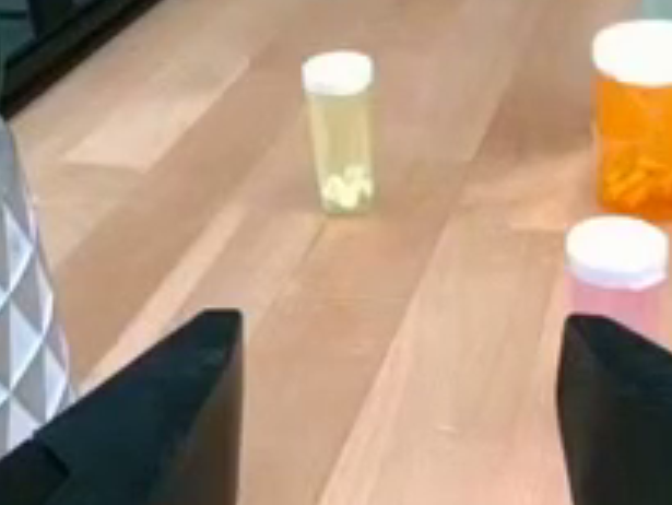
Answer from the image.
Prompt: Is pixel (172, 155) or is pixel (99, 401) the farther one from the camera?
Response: pixel (172, 155)

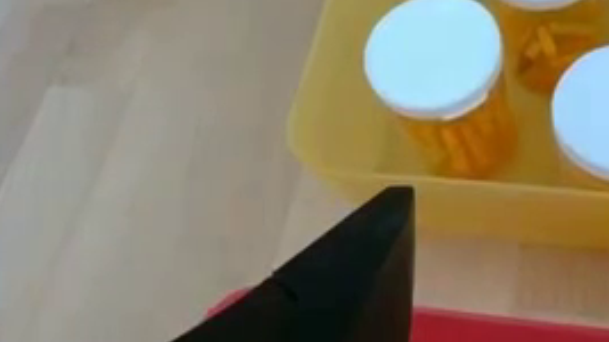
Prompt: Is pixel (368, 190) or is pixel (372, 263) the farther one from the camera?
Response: pixel (368, 190)

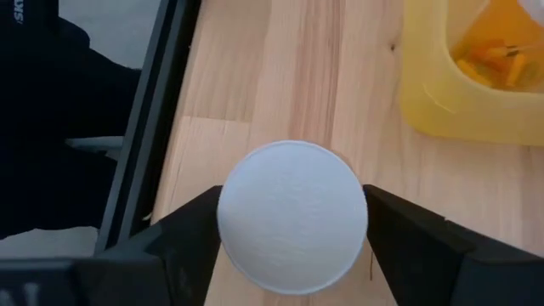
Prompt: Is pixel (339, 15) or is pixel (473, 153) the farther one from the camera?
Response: pixel (339, 15)

